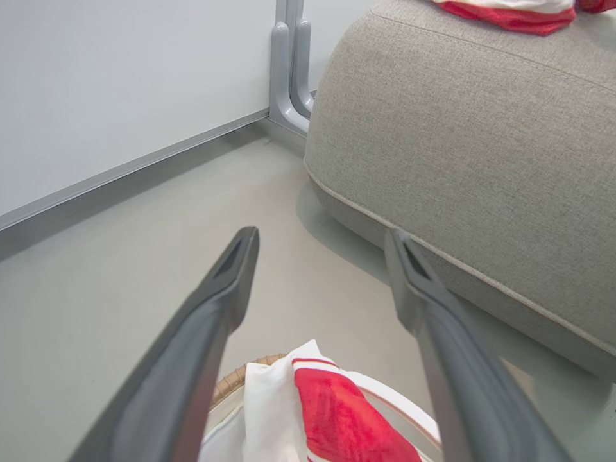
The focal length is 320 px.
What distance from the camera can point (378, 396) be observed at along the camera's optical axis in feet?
0.692

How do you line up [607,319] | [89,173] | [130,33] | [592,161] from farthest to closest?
1. [89,173]
2. [130,33]
3. [607,319]
4. [592,161]

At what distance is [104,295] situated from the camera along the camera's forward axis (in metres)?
0.398

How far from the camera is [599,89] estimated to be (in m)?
0.242

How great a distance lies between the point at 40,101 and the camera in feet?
1.128

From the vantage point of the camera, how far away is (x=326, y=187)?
43.3 centimetres

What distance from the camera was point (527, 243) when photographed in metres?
0.306

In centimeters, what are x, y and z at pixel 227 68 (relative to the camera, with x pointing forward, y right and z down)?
(52.6, -13.8, -28.1)

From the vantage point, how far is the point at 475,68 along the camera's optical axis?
27.6 centimetres

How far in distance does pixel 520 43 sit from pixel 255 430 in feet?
1.272

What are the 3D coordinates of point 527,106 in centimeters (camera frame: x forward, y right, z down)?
(26.2, 19.3, -11.0)

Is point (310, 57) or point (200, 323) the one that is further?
point (310, 57)

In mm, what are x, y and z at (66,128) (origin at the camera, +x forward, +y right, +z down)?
(381, -304, -129)

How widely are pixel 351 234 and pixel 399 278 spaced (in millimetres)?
443

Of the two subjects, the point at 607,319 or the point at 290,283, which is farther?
the point at 290,283

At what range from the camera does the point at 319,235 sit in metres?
0.523

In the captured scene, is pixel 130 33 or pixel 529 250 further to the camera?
pixel 130 33

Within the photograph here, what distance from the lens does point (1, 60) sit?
29.6 cm

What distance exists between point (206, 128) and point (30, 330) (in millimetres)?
393

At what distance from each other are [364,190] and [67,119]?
383 millimetres

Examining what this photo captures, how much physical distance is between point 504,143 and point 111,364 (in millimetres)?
464

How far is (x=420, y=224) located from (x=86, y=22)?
45.0 centimetres

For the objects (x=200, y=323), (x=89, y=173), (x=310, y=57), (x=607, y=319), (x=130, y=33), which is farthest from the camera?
(x=310, y=57)
